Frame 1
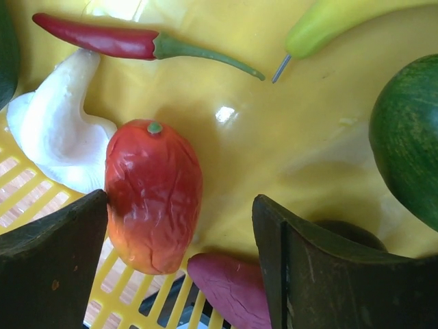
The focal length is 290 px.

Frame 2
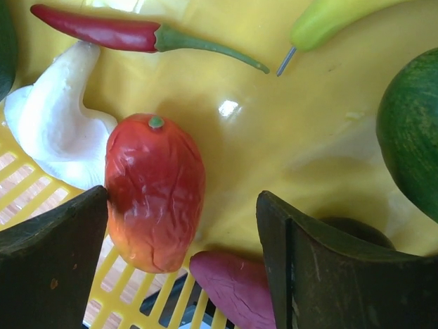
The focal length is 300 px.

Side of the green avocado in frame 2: right.
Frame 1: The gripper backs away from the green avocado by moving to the left.
